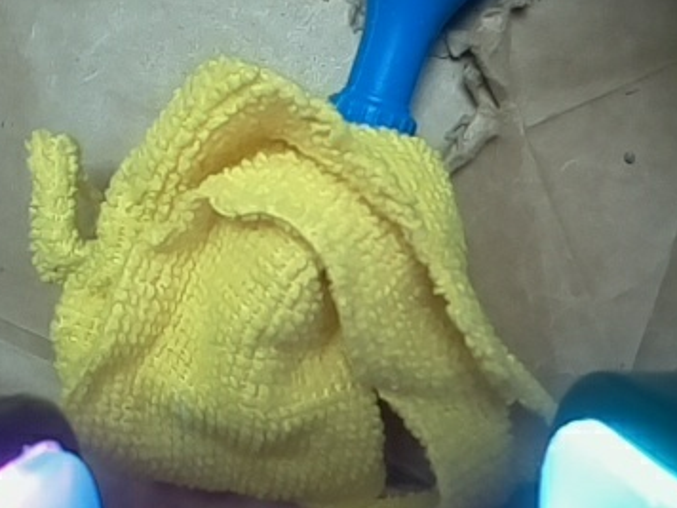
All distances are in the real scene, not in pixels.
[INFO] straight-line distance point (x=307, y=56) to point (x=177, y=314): 6 cm
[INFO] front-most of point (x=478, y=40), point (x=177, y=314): Point (x=177, y=314)
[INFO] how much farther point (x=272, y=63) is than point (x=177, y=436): 3 cm
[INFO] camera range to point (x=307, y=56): 13 cm
